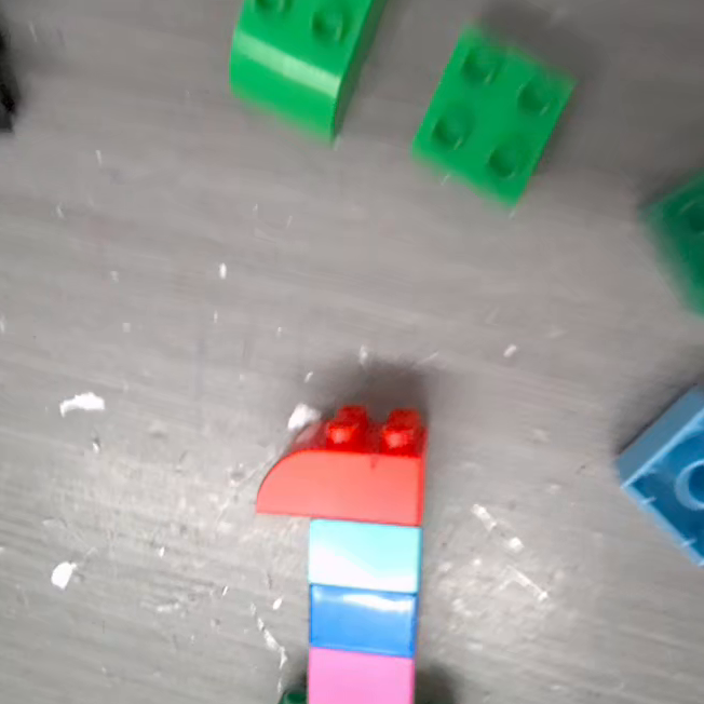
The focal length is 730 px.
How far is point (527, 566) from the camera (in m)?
0.233
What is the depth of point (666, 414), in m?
0.207
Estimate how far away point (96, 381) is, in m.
0.240
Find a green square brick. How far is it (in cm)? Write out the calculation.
Position in the image: (495, 110)
Edges: (437, 90), (547, 145)
Size in pixels = sqrt((547 - 437)^2 + (145 - 90)^2) = 123 px
Physical size ≈ 3.1 cm
Depth = focal length * physical size / size in pixels = 730 * 3.1 / 123 = 18.4 cm
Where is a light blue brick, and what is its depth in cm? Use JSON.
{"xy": [696, 470], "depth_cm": 20.3}
